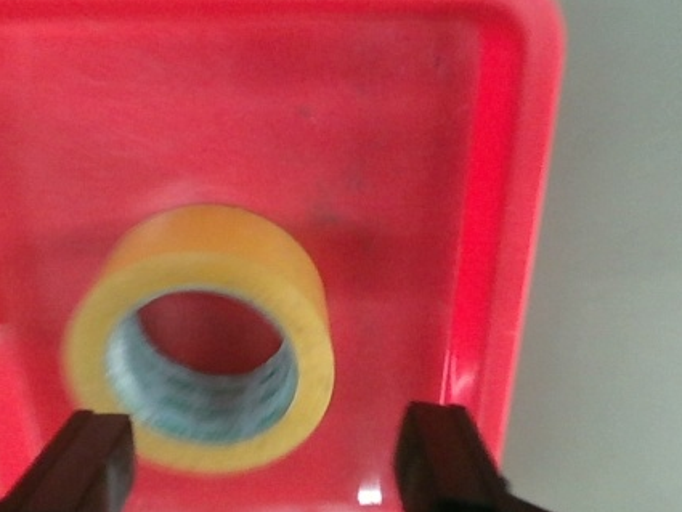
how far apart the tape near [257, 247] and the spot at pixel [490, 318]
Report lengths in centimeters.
That's roughly 11 centimeters.

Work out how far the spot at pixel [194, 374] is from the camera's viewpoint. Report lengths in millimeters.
Close to 313 millimeters.

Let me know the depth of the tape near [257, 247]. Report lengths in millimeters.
Estimated at 252 millimeters.

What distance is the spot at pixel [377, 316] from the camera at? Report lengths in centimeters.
Close to 31 centimeters.

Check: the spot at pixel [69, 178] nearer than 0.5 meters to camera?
Yep

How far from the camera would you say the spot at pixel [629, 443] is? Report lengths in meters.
Roughly 0.36 meters from the viewpoint.

